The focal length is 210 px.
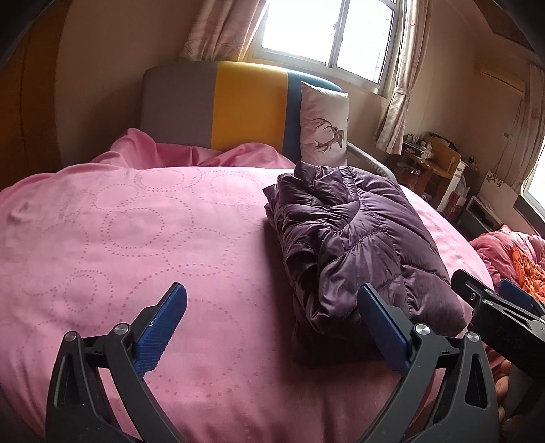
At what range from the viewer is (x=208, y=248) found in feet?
0.886

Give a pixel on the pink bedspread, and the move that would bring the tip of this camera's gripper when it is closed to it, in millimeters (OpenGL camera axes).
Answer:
[136,245], offset (-188, 10, -111)

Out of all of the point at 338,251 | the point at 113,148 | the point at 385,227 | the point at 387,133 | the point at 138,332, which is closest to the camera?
the point at 138,332

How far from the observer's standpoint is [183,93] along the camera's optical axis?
764 mm

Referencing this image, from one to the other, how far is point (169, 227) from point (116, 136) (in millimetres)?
1171

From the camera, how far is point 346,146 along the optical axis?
106.2 centimetres

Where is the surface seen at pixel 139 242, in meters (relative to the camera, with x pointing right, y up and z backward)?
(-0.186, -0.020, -0.248)

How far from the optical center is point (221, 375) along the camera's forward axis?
5.69 inches

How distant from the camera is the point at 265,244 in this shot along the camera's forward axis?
0.971 feet

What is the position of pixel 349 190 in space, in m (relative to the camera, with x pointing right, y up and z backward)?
(0.092, 0.045, -0.238)

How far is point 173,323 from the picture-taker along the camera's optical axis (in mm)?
95

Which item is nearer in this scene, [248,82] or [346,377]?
[346,377]

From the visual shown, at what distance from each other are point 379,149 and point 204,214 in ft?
5.325

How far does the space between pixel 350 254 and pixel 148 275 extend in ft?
0.720

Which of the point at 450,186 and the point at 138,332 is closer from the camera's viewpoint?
the point at 138,332

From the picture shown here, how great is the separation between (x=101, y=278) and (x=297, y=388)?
24.8cm

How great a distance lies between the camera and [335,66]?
114.9cm

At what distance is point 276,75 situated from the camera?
2.843 feet
